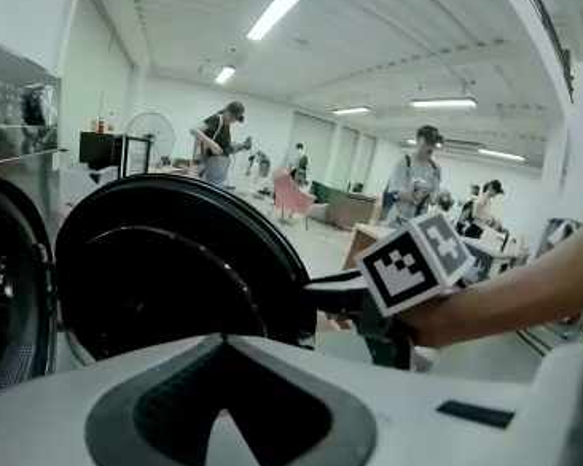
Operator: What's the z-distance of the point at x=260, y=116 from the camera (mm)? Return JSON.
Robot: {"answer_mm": 5629}
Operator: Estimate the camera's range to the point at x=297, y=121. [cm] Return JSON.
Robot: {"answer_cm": 594.2}
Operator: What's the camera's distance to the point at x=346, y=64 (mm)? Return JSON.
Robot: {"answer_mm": 3800}
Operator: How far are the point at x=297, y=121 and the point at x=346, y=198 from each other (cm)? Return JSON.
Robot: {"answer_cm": 256.4}
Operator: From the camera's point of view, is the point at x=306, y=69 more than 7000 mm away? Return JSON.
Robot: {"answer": false}
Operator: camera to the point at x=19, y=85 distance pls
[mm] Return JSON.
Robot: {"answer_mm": 140}
